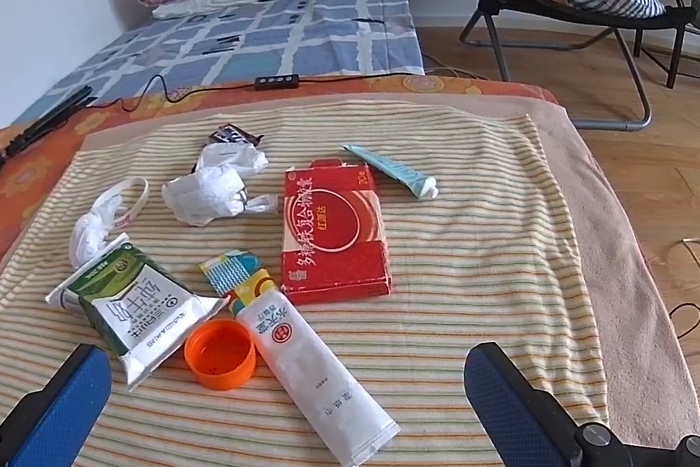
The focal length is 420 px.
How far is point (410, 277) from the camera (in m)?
0.30
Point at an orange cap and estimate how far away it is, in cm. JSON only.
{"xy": [220, 356], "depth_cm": 27.7}
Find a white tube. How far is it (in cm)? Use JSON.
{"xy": [321, 386], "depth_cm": 23.9}
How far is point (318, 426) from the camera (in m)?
0.23
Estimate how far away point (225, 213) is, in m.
0.34
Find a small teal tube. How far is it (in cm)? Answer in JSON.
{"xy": [393, 171], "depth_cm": 36.6}
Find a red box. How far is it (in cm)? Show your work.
Location: (335, 239)
Endpoints: (284, 234), (383, 224)
Apparent span = sqrt((383 - 284)**2 + (234 - 224)**2) = 100 px
Real span ~ 7.7 cm
Distance from the camera = focal length * real span / apparent span = 420 * 7.7 / 100 = 32.3 cm
